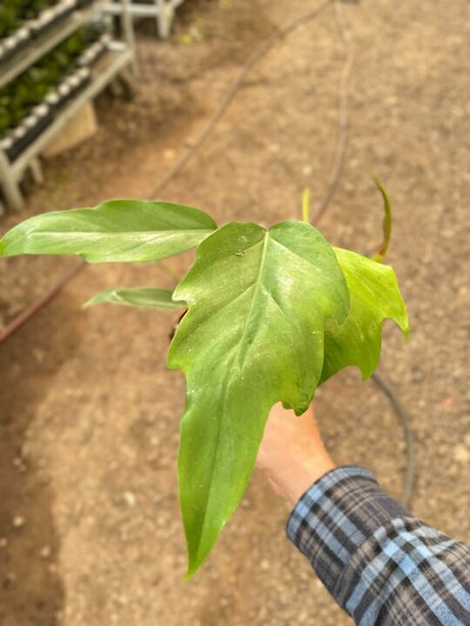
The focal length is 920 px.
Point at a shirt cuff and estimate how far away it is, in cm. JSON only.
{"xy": [339, 519], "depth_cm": 82.1}
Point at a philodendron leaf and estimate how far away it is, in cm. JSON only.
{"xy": [247, 356], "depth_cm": 63.0}
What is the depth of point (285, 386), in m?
0.627
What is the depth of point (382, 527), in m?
0.783
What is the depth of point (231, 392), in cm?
61.9
